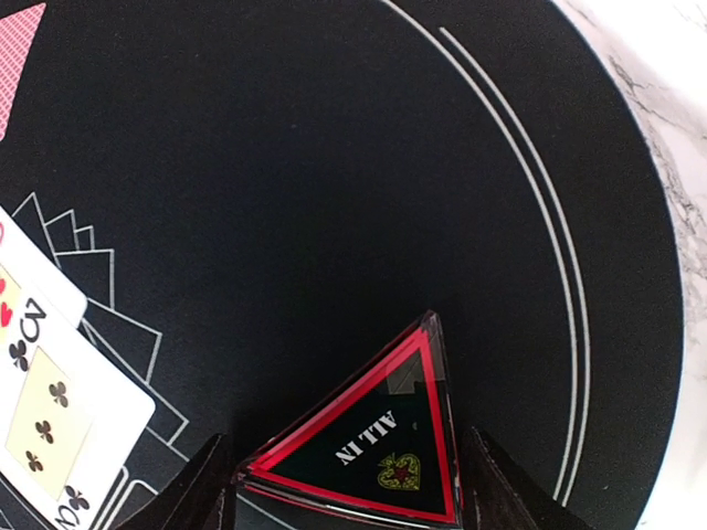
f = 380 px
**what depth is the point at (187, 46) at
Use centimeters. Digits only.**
9.8

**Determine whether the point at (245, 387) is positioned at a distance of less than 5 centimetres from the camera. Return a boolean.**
false

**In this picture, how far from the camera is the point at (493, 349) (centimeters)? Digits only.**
9.6

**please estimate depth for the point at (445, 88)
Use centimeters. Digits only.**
9.7

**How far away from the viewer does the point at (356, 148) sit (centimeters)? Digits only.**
9.7

